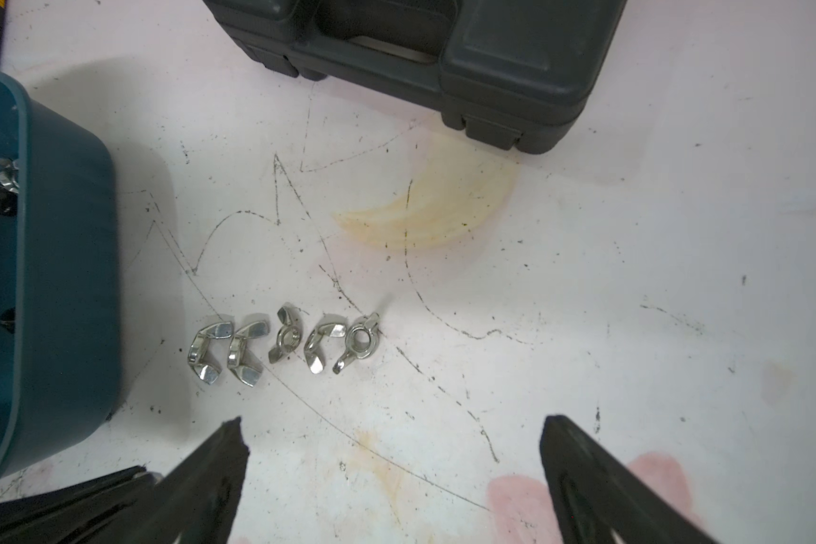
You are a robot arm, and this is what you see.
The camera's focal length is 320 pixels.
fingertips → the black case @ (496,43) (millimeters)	156
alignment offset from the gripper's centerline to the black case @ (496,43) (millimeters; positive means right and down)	46, -103
